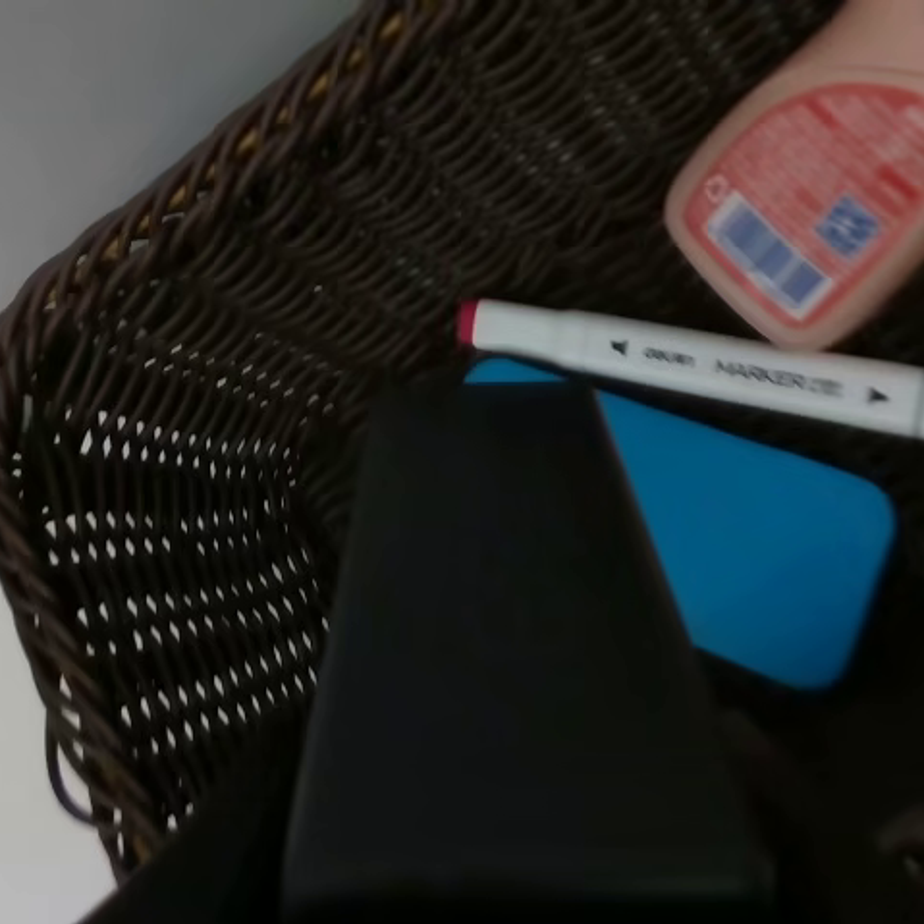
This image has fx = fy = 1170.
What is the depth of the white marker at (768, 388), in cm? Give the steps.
Actual size: about 1.5 cm
Edges: (764, 410), (776, 350)
Size in pixels = sqrt((776 - 764)^2 + (410 - 350)^2) = 61 px
Distance from the camera = focal length * actual size / size in pixels = 1170 * 1.5 / 61 = 28.8 cm
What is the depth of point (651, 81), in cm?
27.9
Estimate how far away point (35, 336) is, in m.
0.277
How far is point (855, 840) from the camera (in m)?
0.093
